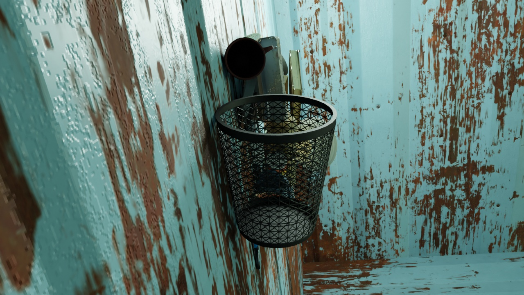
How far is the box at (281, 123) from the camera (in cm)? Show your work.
Edge pixels: (289, 73), (282, 175)
Physical size ≈ 31.3 cm
Size in pixels = √((289 − 282)² + (175 − 73)²) = 102 px
Focal length ≈ 380 px
Distance = focal length × physical size ÷ size in pixels = 380 × 31.3 ÷ 102 = 116.6 cm
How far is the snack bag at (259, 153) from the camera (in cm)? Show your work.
Edge pixels: (259, 143), (259, 164)
Physical size ≈ 6.4 cm
Size in pixels = 164 − 143 = 21 px
Distance = focal length × physical size ÷ size in pixels = 380 × 6.4 ÷ 21 = 115.8 cm
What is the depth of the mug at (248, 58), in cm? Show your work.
Edge pixels: (225, 51), (264, 66)
Physical size ≈ 9.2 cm
Size in pixels = √((264 − 225)² + (66 − 51)²) = 42 px
Distance = focal length × physical size ÷ size in pixels = 380 × 9.2 ÷ 42 = 83.2 cm
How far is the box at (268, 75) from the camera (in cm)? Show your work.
Edge pixels: (271, 36), (271, 120)
Physical size ≈ 22.1 cm
Size in pixels = 120 − 36 = 84 px
Distance = focal length × physical size ÷ size in pixels = 380 × 22.1 ÷ 84 = 100.0 cm
